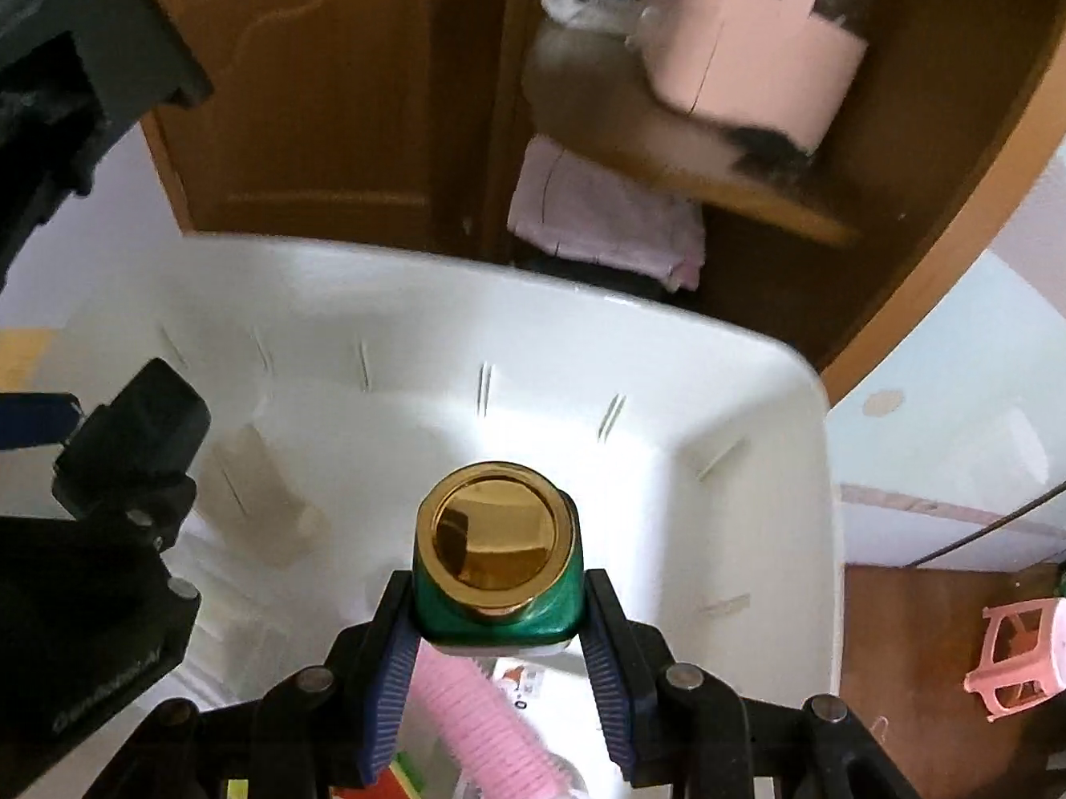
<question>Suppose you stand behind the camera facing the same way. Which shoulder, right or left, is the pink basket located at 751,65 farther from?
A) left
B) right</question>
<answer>A)</answer>
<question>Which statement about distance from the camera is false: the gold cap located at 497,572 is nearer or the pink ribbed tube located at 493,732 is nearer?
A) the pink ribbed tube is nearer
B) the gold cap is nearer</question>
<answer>A)</answer>
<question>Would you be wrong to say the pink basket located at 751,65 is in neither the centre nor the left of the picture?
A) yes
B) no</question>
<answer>B)</answer>
